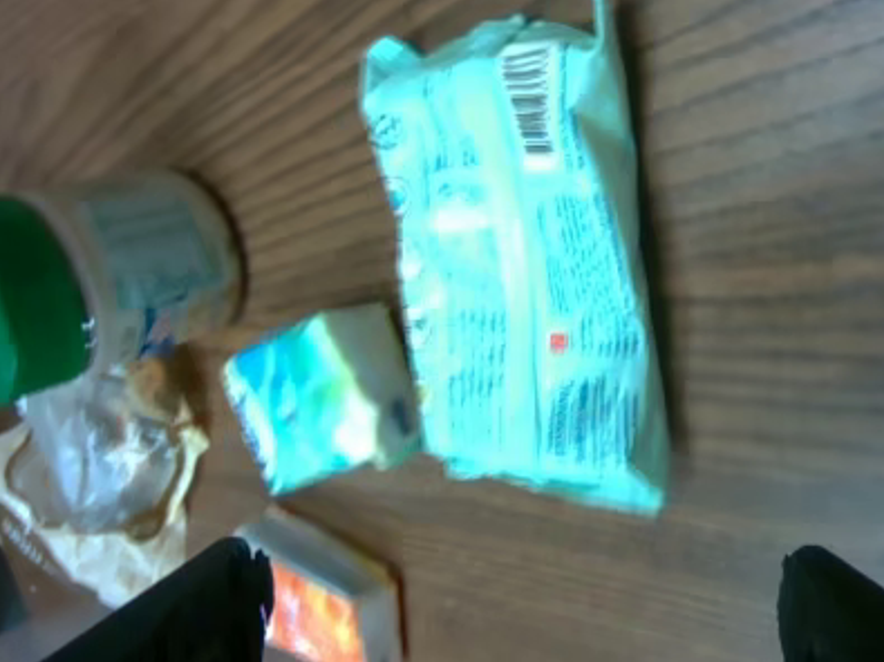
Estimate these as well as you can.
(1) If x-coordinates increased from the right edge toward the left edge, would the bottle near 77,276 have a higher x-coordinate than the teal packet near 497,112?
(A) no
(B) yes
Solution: B
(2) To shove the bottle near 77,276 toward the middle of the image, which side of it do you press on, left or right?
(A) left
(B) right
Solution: A
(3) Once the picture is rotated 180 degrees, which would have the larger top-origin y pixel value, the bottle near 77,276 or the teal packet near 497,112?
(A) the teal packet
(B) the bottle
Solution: A
